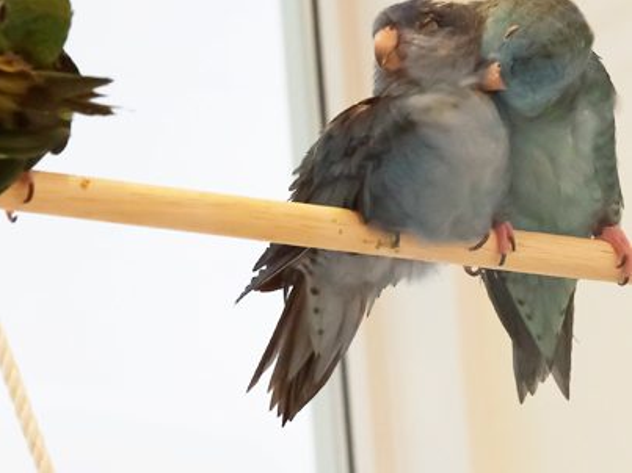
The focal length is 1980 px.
Depth estimate for the blue parrot seen at 391,185, please. Answer in cm. Use a full sentence.
The photo places the blue parrot seen at 391,185 at a depth of 55.9 centimetres.
How wide is the blue parrot seen at 391,185 where the fingers would close on it in cm? Use a full sentence.
To grasp the blue parrot seen at 391,185, the gripper must open about 5.6 centimetres.
